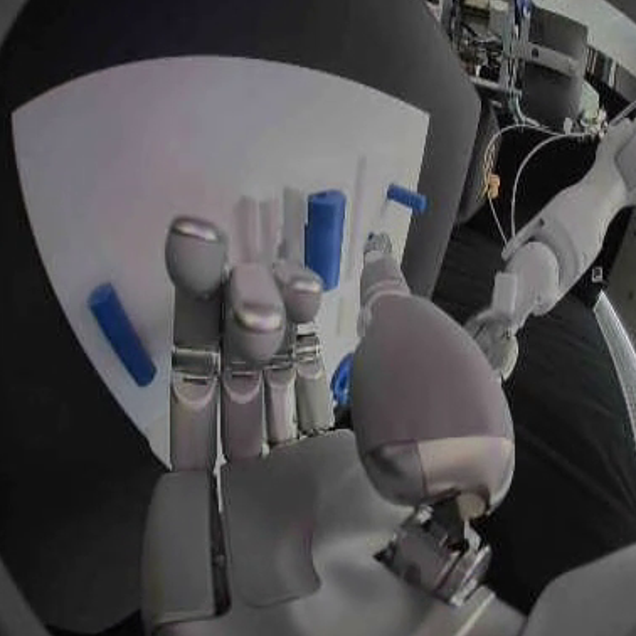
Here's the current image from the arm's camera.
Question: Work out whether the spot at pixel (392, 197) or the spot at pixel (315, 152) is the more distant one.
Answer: The spot at pixel (392, 197)

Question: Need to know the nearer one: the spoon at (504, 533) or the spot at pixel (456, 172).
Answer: No spoon visible

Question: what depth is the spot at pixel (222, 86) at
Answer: 8.9 cm

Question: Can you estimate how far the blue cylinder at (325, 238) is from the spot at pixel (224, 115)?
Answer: 9.1 cm

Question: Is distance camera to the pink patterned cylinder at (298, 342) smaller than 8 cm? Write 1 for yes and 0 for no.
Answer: Not in the image

